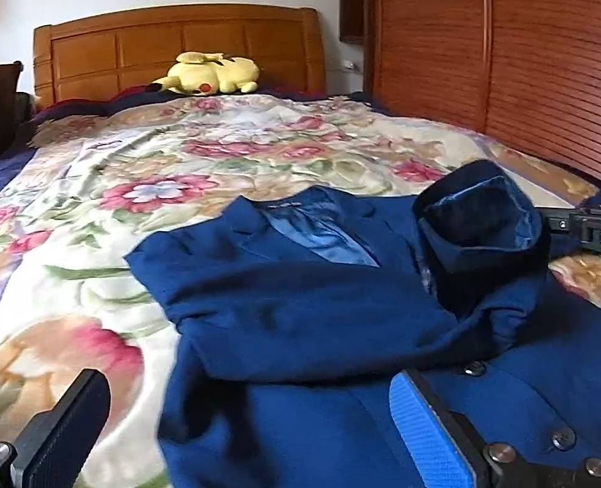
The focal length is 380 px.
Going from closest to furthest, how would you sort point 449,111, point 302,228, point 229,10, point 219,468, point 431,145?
point 219,468, point 302,228, point 431,145, point 449,111, point 229,10

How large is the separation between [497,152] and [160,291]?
2.742 ft

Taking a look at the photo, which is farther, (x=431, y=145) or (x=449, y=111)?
(x=449, y=111)

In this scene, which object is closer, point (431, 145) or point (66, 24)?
point (431, 145)

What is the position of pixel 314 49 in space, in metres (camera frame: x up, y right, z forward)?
(1.011, 0.099, 1.790)

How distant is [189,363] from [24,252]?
0.341 m

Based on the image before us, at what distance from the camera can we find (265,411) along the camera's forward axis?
21.8 centimetres

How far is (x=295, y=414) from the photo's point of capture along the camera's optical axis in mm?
216

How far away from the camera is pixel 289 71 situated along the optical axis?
176.8cm

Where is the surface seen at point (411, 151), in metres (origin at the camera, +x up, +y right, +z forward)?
(0.231, 0.281, 0.901)

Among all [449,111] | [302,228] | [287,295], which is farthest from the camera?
[449,111]

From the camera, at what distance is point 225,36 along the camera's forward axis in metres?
1.598

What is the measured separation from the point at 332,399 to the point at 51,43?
1837mm

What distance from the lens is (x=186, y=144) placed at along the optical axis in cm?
90.6

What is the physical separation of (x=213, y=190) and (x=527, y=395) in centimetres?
52.3

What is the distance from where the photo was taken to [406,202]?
0.543 m

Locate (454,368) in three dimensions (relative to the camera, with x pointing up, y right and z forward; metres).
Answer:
(-0.091, 0.121, 0.263)

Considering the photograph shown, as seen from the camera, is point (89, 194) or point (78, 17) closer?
point (89, 194)

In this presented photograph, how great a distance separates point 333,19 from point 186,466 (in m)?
2.178

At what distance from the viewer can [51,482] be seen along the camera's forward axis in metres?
0.058

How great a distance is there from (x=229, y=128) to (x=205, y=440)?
1088 mm

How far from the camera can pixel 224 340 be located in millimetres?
250

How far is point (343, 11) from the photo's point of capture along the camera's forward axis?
71.03 inches
